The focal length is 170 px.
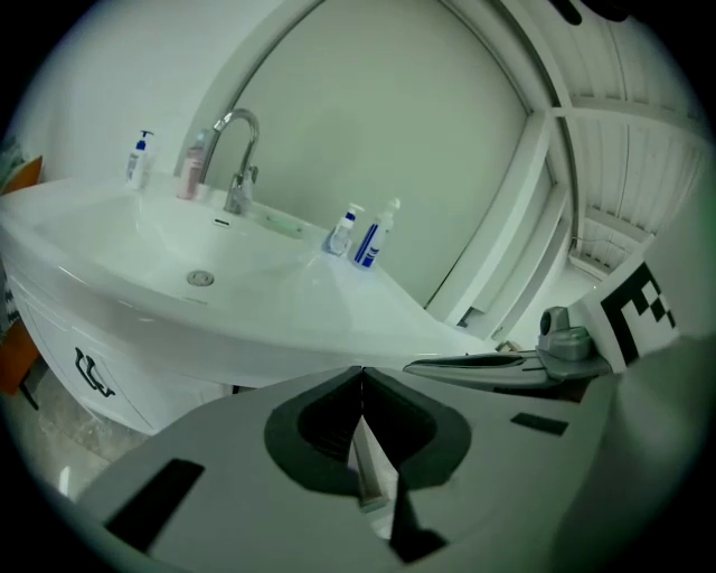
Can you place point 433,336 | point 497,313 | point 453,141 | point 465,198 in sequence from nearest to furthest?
point 433,336, point 453,141, point 465,198, point 497,313

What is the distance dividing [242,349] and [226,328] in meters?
0.021

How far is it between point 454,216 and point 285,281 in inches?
41.75

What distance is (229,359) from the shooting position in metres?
0.111

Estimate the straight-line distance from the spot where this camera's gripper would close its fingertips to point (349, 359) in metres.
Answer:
0.055

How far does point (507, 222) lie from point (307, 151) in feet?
4.169

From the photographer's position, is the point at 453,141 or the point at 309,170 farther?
the point at 453,141

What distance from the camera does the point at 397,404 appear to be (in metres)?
0.067

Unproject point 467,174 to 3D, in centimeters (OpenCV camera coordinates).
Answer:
(65.5, -68.4, 83.0)

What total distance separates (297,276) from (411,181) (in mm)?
739

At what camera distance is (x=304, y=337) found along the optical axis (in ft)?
0.460

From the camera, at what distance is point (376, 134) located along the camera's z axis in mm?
595

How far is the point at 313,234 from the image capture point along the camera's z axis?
0.521 m

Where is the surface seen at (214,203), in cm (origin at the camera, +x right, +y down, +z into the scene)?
(-41.7, -23.3, 36.4)

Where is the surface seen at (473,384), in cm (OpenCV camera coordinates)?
(6.1, 5.4, 7.3)

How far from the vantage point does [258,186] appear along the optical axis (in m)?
0.556

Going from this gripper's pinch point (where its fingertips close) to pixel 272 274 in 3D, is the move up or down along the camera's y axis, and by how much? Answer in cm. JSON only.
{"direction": "up", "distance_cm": 8.0}

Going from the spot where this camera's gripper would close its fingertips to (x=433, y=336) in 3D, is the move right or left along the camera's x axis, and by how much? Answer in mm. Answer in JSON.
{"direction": "right", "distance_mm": 120}

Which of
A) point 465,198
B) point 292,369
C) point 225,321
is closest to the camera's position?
point 225,321

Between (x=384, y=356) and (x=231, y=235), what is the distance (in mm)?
453

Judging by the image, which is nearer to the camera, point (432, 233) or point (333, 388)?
point (333, 388)

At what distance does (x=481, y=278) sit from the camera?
1.074 metres

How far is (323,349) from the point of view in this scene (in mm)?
142

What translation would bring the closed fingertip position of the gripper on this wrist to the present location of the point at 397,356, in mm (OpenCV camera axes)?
(35, 30, 75)

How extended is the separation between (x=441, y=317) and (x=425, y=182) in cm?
93.4

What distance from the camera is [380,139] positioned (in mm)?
611

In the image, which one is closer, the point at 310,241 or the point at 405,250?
the point at 310,241
